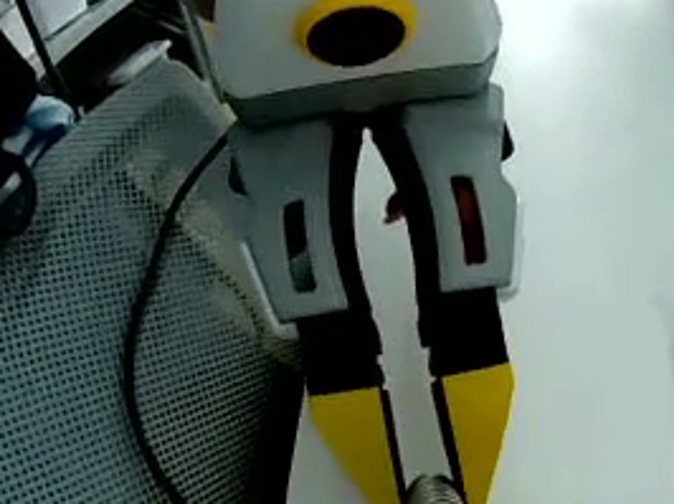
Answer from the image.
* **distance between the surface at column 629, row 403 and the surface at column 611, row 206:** 14 cm.
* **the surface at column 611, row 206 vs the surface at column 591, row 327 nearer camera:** The surface at column 591, row 327.
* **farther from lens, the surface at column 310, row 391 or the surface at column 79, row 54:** The surface at column 79, row 54.
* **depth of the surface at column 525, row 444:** 22 cm.
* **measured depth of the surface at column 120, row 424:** 22 cm.
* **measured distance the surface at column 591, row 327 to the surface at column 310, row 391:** 17 cm.
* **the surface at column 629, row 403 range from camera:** 22 cm.
